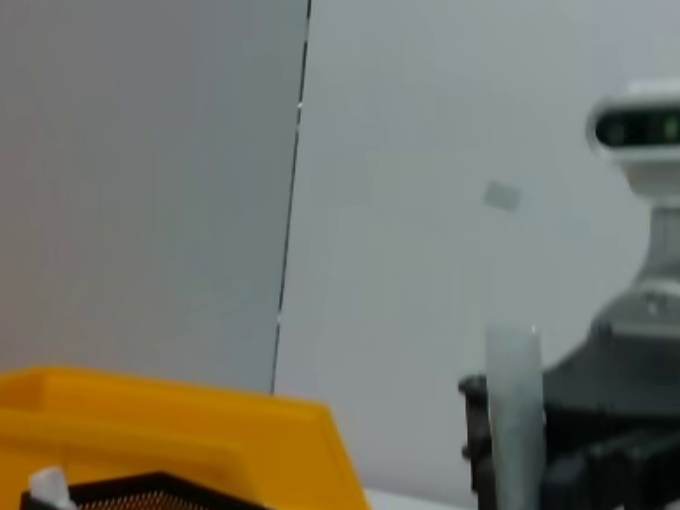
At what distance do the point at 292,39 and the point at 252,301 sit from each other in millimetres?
238

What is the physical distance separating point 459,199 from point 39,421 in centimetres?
50.1

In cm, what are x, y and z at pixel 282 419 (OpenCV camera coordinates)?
(-3.3, 9.4, 61.4)

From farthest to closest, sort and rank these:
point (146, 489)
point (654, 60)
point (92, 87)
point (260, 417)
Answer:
point (654, 60) > point (92, 87) > point (260, 417) > point (146, 489)

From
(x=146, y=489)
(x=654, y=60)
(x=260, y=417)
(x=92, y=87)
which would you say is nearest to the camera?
(x=146, y=489)

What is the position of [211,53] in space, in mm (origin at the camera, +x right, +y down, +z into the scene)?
(-101, -159, 843)

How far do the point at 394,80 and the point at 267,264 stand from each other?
200 millimetres

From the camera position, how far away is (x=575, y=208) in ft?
2.930

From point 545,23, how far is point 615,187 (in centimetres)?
15.1

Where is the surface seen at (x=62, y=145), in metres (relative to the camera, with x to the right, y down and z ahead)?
(-0.180, -0.071, 0.697)

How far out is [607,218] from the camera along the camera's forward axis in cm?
88.4

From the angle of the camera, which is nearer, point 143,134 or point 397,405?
point 143,134

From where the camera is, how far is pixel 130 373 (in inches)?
31.21

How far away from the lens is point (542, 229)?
0.903 m

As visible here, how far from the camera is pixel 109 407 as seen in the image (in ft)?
2.105

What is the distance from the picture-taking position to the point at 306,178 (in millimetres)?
980

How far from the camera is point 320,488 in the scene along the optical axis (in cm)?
61.1

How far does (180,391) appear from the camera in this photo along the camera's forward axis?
2.077 ft

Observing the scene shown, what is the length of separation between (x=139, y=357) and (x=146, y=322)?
1.04 inches

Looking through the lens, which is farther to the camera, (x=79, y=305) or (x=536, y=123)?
(x=536, y=123)

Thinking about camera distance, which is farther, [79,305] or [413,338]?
[413,338]

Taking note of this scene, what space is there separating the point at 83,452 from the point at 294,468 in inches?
5.74

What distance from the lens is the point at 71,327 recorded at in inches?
28.53
